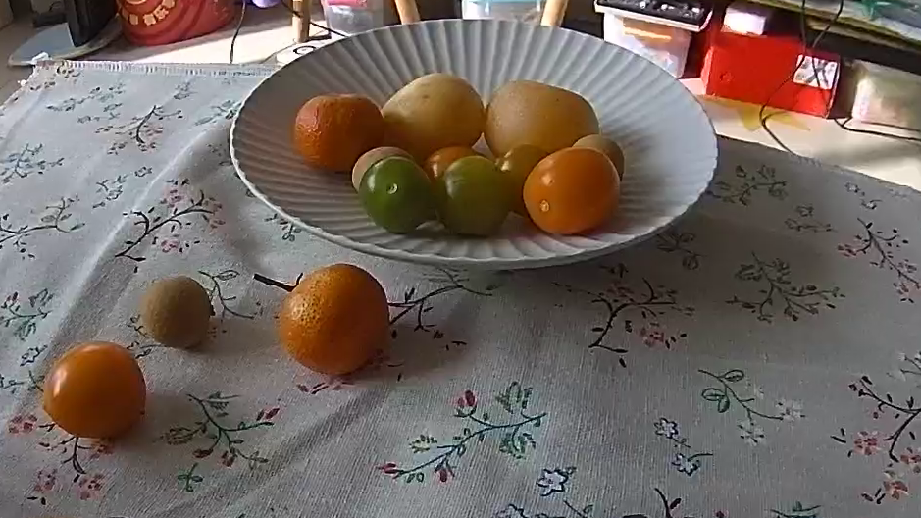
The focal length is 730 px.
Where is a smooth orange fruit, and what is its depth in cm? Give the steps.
Position in the image: (334, 322)
Endpoints: (296, 359), (375, 280)
Span in pixels = √((375 − 296)² + (359 − 280)²) = 112 px
Actual span ≈ 3.6 cm
Distance = focal length × actual span ÷ span in pixels = 730 × 3.6 ÷ 112 = 23.5 cm
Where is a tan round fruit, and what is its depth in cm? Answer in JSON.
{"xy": [531, 114], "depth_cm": 28.2}
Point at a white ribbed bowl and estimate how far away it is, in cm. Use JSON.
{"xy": [645, 110], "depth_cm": 31.0}
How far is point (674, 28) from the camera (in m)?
1.011
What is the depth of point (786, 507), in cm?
19.6
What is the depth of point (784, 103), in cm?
101.1
